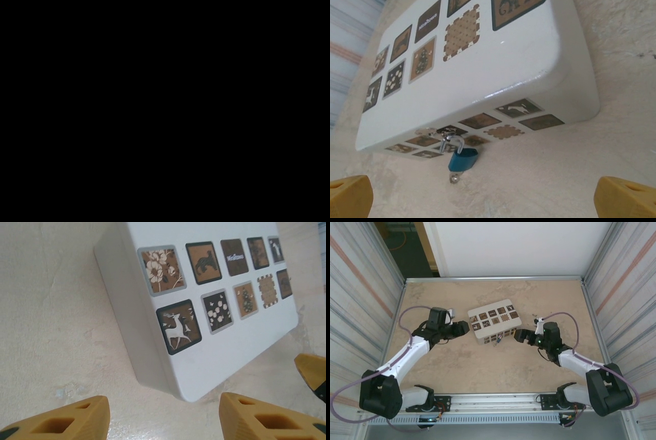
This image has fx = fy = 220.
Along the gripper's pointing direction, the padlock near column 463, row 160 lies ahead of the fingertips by 10 cm.
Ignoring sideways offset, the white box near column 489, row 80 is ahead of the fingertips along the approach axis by 6 cm.
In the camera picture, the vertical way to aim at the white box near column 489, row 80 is up.
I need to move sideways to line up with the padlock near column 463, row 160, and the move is 2 cm to the left.
